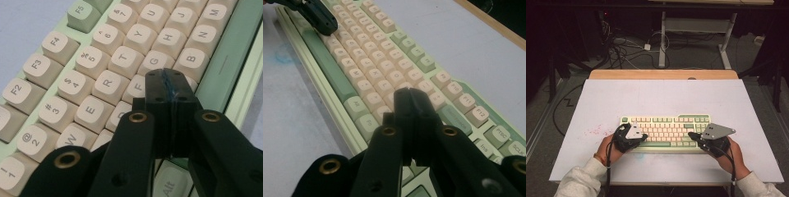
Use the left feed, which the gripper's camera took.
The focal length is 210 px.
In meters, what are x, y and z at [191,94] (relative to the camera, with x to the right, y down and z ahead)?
(0.025, -0.002, 0.083)

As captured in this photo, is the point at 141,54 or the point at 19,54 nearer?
the point at 141,54

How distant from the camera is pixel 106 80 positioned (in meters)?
0.122

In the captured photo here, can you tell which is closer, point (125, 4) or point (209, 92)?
point (209, 92)

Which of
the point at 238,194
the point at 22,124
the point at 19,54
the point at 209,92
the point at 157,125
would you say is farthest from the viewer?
the point at 19,54

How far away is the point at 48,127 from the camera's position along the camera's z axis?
0.394ft

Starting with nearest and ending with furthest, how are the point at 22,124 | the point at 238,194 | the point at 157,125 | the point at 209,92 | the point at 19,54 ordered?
the point at 238,194
the point at 157,125
the point at 209,92
the point at 22,124
the point at 19,54

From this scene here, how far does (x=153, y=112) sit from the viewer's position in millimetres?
81

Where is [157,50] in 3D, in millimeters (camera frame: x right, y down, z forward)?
(16, -30, 125)

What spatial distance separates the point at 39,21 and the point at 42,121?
0.134 metres

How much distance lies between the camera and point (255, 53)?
0.115 m

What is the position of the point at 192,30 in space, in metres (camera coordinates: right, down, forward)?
(0.040, -0.044, 0.130)

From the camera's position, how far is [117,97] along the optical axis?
4.70 inches

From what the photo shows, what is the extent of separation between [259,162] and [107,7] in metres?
0.139

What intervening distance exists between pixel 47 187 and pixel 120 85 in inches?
2.95

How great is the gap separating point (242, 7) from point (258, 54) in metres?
0.033

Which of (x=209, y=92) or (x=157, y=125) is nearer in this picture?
(x=157, y=125)

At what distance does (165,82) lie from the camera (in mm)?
94

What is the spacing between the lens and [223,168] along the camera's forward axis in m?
0.051

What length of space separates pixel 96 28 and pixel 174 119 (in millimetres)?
95

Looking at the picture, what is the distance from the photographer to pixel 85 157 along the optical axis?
63mm

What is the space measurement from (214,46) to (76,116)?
9.0 cm

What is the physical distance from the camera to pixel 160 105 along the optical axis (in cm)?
8.0
